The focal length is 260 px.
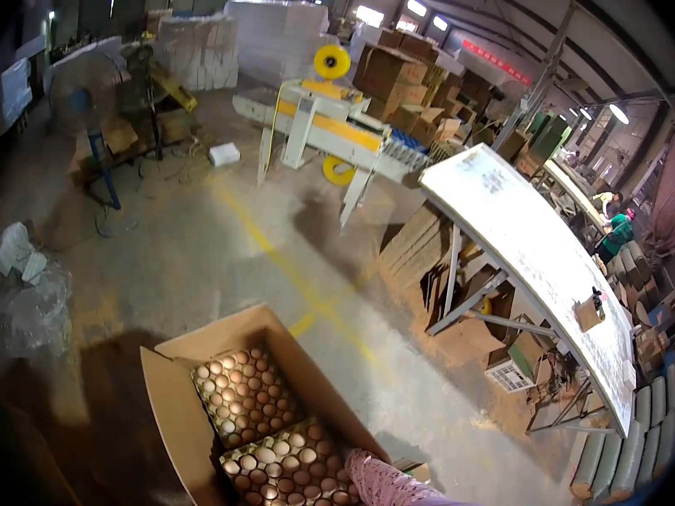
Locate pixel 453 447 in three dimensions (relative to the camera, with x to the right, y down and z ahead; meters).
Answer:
(0.689, 1.156, 1.091)

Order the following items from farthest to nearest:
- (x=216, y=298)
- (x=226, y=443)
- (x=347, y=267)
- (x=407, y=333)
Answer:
(x=347, y=267), (x=407, y=333), (x=216, y=298), (x=226, y=443)

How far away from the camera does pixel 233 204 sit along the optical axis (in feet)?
5.822

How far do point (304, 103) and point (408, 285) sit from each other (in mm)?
1267

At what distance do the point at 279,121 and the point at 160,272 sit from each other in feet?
3.964

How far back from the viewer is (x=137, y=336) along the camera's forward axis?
1.045 m

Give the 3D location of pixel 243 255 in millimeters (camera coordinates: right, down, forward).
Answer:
(-591, 16, 1549)

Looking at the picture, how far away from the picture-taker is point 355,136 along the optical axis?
1.372 metres

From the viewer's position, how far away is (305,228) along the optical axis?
5.695ft

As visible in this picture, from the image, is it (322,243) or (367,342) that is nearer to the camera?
(367,342)

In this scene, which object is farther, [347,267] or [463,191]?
[347,267]

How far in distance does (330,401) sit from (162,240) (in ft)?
4.870

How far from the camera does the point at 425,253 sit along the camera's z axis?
1.435 m

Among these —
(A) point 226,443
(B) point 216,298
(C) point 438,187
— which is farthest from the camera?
(B) point 216,298

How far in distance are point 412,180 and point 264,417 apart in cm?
137.4

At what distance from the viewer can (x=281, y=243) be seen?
1.642 m

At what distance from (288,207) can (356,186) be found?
1.858 feet

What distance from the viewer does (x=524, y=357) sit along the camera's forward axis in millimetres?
1210

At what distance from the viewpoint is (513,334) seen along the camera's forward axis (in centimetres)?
153.3

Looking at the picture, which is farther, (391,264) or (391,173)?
(391,264)

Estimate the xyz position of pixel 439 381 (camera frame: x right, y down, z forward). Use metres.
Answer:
(0.619, 0.785, 1.355)

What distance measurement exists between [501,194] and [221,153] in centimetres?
222.2

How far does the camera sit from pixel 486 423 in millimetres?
1238
